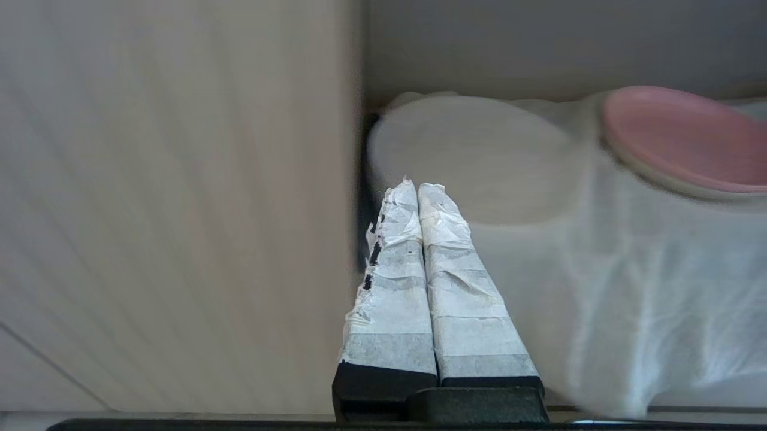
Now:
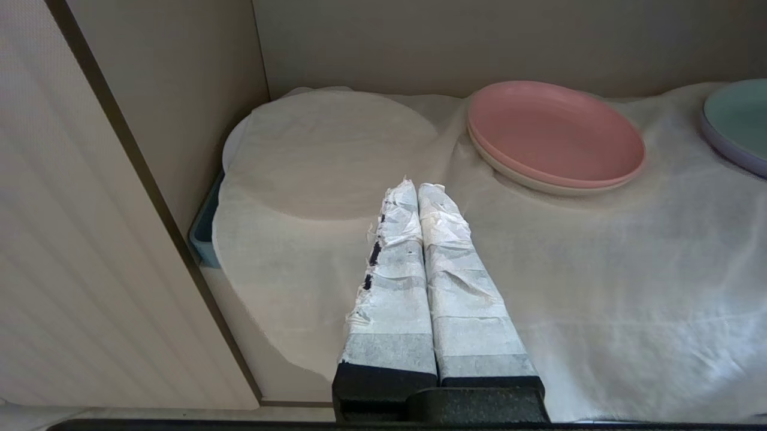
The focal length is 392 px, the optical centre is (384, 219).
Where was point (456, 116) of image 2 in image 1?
[587, 120]
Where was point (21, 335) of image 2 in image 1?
[156, 337]
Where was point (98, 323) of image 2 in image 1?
[238, 326]
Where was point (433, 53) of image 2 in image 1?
[537, 58]
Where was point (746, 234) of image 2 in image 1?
out of view
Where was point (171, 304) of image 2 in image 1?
[320, 308]
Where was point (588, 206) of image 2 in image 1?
[740, 210]
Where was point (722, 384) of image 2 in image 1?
out of view
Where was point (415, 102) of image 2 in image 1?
[522, 106]
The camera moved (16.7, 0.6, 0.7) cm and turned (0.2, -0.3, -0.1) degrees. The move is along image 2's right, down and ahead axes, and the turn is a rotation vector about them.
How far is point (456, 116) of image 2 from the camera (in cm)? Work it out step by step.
In image 1: (587, 120)
Lens distortion: small
Corrected for the turn = (587, 120) rotated by (-0.2, 0.3, 0.1) degrees = (590, 122)
Shift in x = 590 - 456 = 134 px
Pixels from centre = 590 - 384 = 206 px
Depth = (focal length * move right - pixels from centre * move ahead) / shift = (392 * 16.7 - 206 * 0.7) / 134 = (6546.4 - 144.2) / 134 = 6402.2 / 134 = 47.8 cm
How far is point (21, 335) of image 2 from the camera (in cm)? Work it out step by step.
In image 1: (156, 337)
Lens distortion: small
Corrected for the turn = (156, 337) rotated by (-0.2, 0.3, 0.1) degrees = (158, 338)
Shift in x = 158 - 21 = 137 px
Pixels from centre = 158 - 384 = -226 px
Depth = (focal length * move right - pixels from centre * move ahead) / shift = (392 * 16.7 - (-226) * 0.7) / 137 = (6546.4 - (-158.2)) / 137 = 6704.6 / 137 = 48.9 cm
